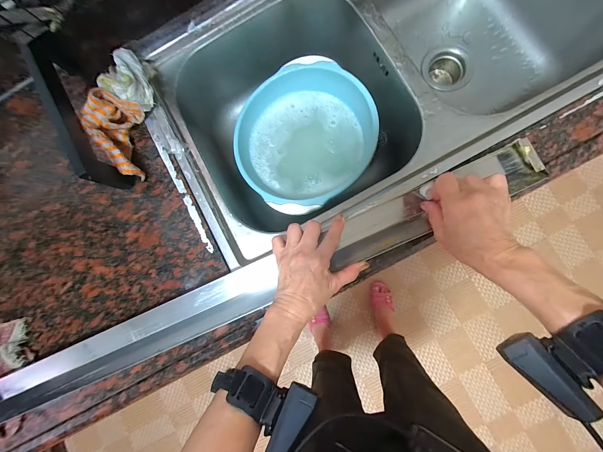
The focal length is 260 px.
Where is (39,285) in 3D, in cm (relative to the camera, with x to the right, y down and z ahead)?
(-42.2, 9.6, 41.8)

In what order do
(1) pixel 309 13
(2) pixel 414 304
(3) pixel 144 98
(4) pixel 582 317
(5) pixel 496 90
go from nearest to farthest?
(4) pixel 582 317, (3) pixel 144 98, (1) pixel 309 13, (5) pixel 496 90, (2) pixel 414 304

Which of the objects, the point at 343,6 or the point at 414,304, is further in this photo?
the point at 414,304

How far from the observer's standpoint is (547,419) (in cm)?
109.0

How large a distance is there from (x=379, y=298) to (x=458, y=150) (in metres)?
0.85

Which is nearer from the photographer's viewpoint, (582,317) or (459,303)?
(582,317)

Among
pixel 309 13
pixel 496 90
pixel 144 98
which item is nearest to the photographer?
pixel 144 98

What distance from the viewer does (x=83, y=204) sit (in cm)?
42.7

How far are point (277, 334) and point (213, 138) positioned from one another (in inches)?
17.48

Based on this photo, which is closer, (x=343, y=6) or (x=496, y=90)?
(x=343, y=6)

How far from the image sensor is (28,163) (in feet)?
1.47

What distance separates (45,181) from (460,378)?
149.4 cm

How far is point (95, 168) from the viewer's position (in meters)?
0.38

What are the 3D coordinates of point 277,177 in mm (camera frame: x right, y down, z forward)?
(-51, -101, 541)

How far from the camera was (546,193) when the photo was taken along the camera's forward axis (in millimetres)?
1106

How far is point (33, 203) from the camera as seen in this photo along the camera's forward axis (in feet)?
1.41

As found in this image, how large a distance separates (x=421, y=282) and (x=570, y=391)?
0.97 m

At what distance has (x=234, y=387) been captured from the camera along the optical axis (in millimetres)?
253

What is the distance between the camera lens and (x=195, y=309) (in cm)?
39.0

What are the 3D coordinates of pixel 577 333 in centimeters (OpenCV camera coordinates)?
(22.1, 8.6, 20.9)

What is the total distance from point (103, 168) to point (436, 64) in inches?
29.29

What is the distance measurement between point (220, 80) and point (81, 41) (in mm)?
235

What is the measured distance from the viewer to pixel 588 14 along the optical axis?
17.91 inches
